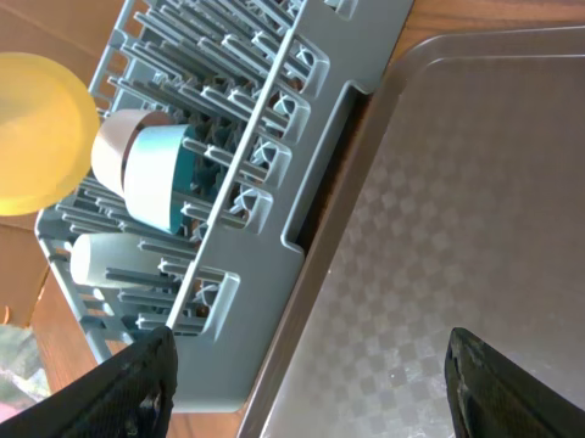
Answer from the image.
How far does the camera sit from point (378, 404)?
It's 27.0 cm away.
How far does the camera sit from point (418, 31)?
It's 33.4 cm away.
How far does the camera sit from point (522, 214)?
It's 23.8 cm away.
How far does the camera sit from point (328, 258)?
It's 33.2 cm away.
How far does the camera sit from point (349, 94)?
It's 34.0 cm away.
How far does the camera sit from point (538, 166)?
It's 23.8 cm away.
